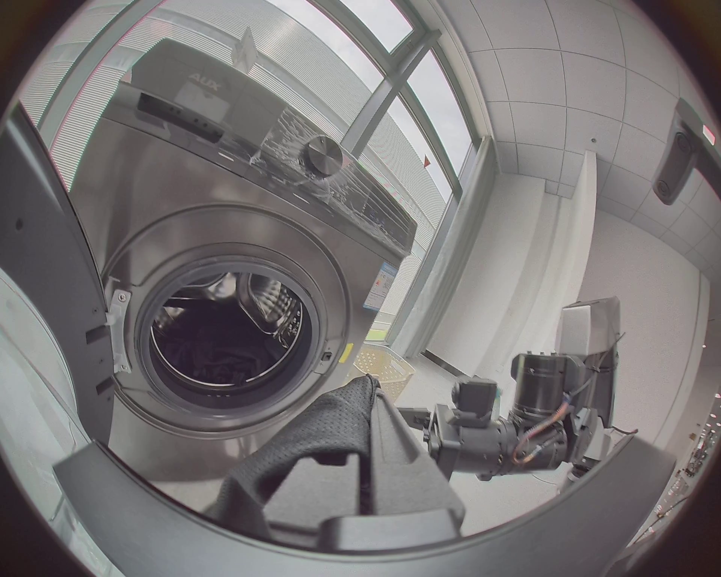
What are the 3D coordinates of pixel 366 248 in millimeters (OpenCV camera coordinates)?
(12, -74, 369)

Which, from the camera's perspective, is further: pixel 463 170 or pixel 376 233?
pixel 463 170

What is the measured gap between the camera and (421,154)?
4.629 ft

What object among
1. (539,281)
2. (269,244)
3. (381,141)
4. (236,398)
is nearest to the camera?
(269,244)

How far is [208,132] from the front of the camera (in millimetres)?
147

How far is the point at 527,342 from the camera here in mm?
1837

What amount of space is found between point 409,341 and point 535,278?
68.88 inches

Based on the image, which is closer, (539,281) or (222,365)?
(222,365)

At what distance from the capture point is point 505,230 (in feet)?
6.883

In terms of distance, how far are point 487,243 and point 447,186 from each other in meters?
0.947

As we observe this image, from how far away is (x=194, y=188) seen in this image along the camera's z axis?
6.56 inches

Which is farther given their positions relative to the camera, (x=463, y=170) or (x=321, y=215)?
(x=463, y=170)

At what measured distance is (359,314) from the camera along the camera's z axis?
432mm

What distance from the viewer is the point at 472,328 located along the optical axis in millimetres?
2167

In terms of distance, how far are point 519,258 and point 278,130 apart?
2727mm

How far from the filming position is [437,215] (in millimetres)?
1948

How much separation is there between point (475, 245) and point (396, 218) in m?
2.416

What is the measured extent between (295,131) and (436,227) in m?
2.092

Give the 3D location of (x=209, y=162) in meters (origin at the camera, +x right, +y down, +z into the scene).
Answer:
(-0.173, -0.143, 0.165)

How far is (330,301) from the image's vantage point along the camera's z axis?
0.373 meters

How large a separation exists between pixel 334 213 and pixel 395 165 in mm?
1295

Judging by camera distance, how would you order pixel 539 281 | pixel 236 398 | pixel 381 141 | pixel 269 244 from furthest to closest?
pixel 539 281
pixel 381 141
pixel 236 398
pixel 269 244

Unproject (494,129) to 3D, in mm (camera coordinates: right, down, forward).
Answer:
(1593, -1871, 1604)
